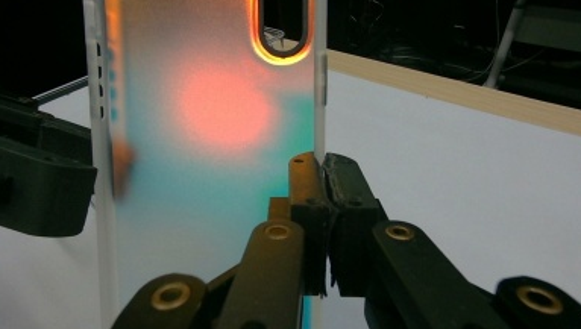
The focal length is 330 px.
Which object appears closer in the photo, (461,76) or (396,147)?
(396,147)

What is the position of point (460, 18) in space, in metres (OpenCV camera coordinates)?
(0.855, -0.733, 1.634)

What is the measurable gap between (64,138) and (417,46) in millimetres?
1981

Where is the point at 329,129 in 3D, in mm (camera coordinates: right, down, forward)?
(42, -37, 349)

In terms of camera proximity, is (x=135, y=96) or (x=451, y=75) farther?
(x=451, y=75)

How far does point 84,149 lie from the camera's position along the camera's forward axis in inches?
6.12

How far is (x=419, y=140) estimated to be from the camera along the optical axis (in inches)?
12.80

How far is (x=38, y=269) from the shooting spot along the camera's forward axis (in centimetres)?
24.4

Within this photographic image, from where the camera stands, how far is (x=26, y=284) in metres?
0.235

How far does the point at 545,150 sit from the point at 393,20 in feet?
5.833

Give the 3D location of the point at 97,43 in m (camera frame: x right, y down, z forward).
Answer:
(-0.050, -0.032, 0.086)

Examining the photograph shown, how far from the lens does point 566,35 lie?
4.248 ft

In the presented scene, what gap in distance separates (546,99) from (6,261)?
1898 millimetres

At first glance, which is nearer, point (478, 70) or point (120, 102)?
point (120, 102)

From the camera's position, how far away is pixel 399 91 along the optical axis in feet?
1.300

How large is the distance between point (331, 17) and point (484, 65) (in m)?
0.841

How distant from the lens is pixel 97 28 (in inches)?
3.36

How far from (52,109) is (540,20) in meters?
1.666

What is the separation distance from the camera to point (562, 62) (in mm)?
1722

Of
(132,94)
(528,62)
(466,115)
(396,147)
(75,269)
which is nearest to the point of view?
(132,94)

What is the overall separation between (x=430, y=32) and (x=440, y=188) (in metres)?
1.763

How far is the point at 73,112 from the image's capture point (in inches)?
15.90

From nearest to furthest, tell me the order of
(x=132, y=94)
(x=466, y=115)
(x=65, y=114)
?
(x=132, y=94) → (x=466, y=115) → (x=65, y=114)
